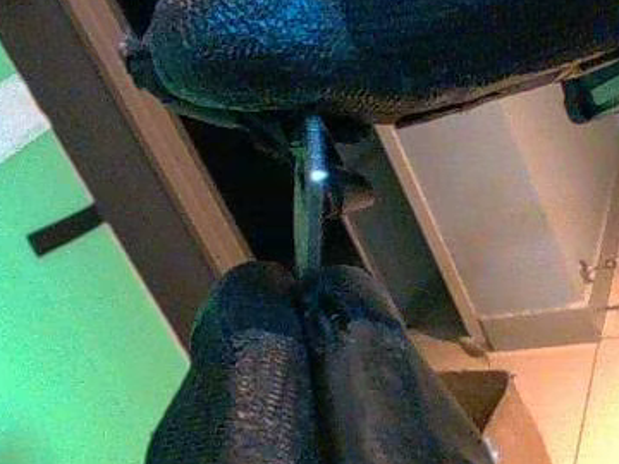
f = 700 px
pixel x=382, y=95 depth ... 0.08 metres
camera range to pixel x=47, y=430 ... 0.45 metres
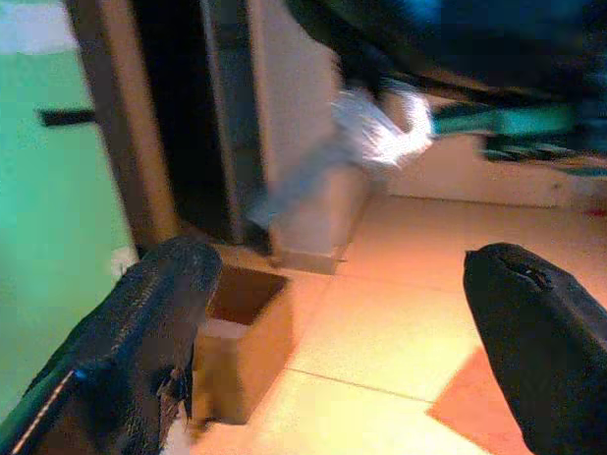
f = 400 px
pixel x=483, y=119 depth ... 0.11 metres
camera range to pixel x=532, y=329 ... 0.07 metres
